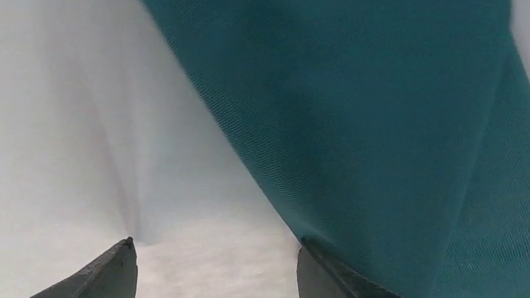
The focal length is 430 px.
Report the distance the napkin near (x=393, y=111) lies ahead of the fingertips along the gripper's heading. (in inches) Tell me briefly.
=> Approximately 0.7 inches.
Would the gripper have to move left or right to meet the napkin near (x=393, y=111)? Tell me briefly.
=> That's right.
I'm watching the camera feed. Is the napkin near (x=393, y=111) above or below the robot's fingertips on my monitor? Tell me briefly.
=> The napkin near (x=393, y=111) appears above the robot's fingertips in the photo.
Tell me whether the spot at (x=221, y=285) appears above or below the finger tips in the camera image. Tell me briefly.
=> In the camera image, the spot at (x=221, y=285) is below the finger tips.
